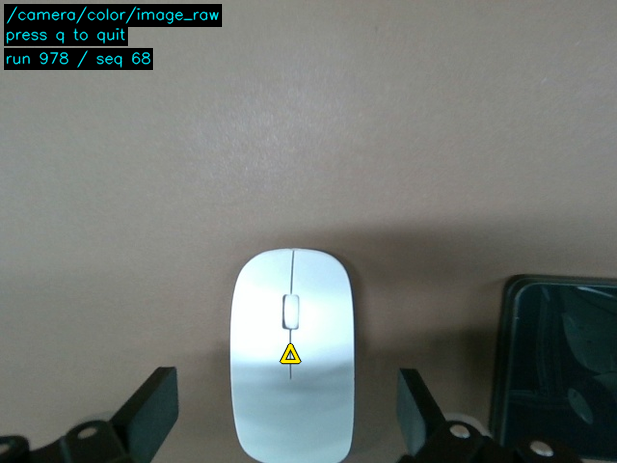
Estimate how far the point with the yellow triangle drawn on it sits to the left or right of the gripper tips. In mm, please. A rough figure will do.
right by 1
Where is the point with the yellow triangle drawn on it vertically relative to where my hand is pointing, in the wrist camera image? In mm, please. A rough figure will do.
up by 9
